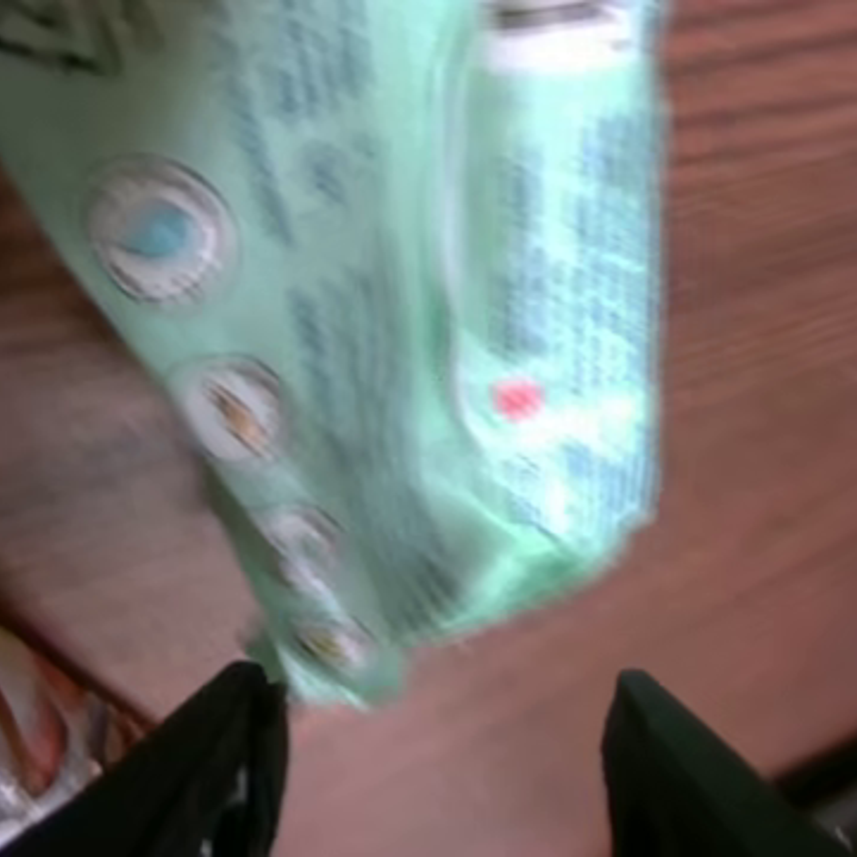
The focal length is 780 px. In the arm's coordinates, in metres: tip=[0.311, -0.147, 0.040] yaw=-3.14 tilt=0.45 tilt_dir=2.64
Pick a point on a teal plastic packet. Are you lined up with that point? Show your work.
Teal plastic packet: at (401, 170)
Spot straight below the gripper: (371, 587)
Error right in the image: about 0.008 m
Error up in the image: about 0.056 m
Image right, in the arm's axes = (cos(yaw), sin(yaw)) = (cos(-3.14), sin(-3.14)) = (-1.000, -0.002)
Image up, in the arm's axes = (-sin(yaw), cos(yaw)) = (0.002, -1.000)
Move = error right * image right + error up * image up = 0.008 * (-1.000, -0.002) + 0.056 * (0.002, -1.000) = (-0.008, -0.056) m
Goal = tip + move = (0.311, -0.147) + (-0.008, -0.056) = (0.303, -0.203) m
Length of the move = sqrt((-0.008)^2 + (-0.056)^2) = 0.057 m
Lined up (within 0.02 m)? 0.057 >= 0.02, so no
